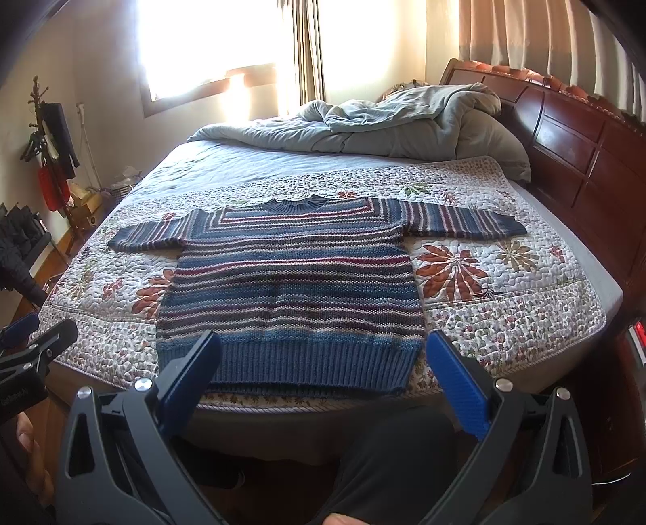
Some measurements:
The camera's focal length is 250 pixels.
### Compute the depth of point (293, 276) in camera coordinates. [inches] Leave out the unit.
18.1

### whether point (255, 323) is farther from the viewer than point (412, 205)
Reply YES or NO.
NO

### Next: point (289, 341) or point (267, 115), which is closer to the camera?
point (289, 341)

